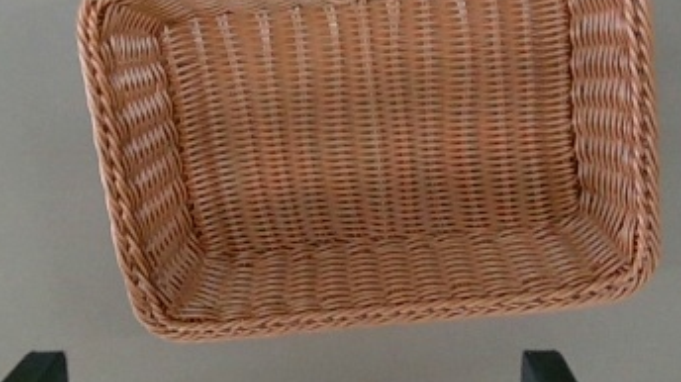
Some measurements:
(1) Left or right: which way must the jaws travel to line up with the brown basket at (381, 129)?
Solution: Relative to the gripper, the brown basket at (381, 129) is on the right.
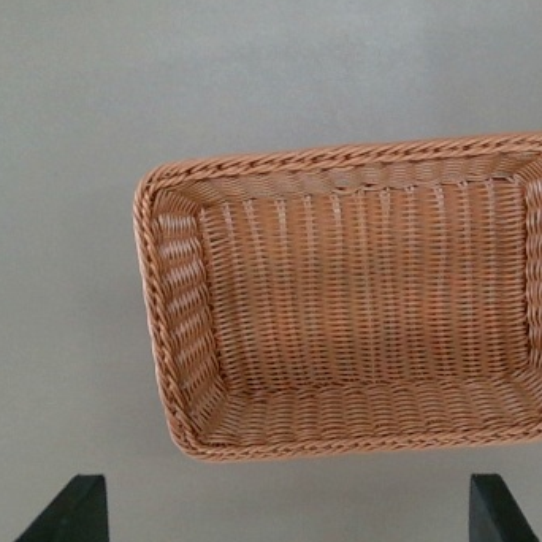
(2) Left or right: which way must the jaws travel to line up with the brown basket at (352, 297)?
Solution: Relative to the gripper, the brown basket at (352, 297) is on the right.
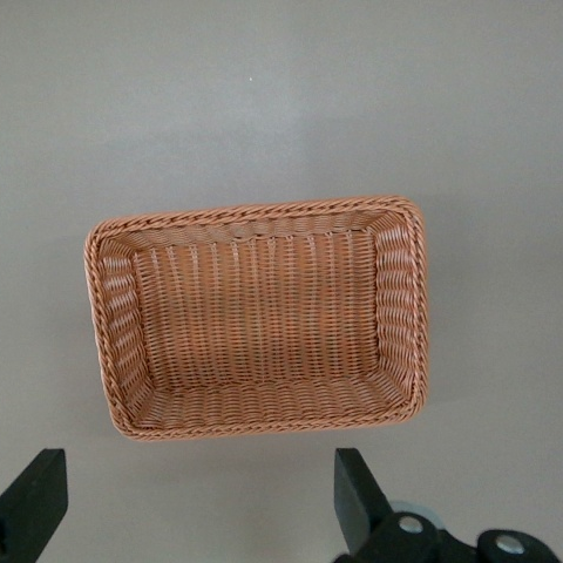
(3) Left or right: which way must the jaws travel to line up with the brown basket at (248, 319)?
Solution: Relative to the gripper, the brown basket at (248, 319) is on the right.
